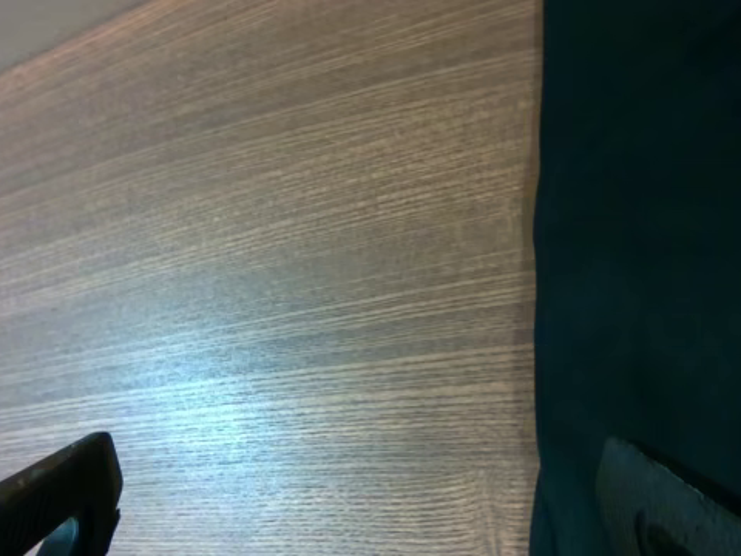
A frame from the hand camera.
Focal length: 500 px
How far the fingers are from the dark garment @ (x=703, y=223)? Tell me briefly. -> Approximately 143 millimeters.
